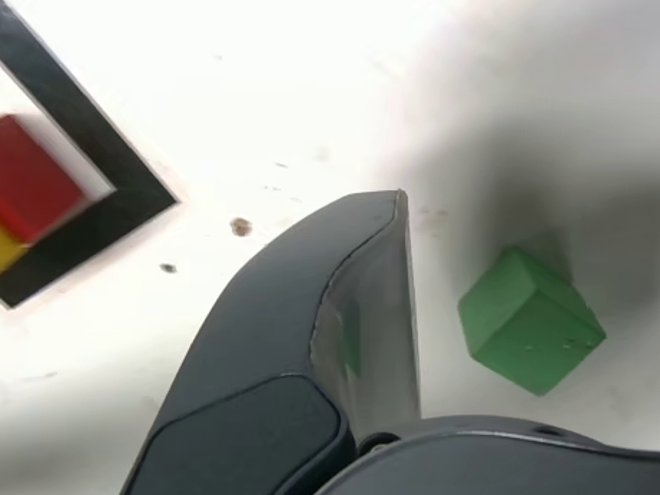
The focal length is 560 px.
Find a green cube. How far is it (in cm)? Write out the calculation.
Position in the image: (530, 326)
Edge pixels: (478, 281), (572, 368)
Apparent size = sqrt((572 - 478)^2 + (368 - 281)^2) = 128 px
Real size ≈ 5.3 cm
Depth = focal length * real size / apparent size = 560 * 5.3 / 128 = 23.2 cm
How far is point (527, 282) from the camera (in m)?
0.220
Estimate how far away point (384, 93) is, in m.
0.214
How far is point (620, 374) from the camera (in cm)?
28.5
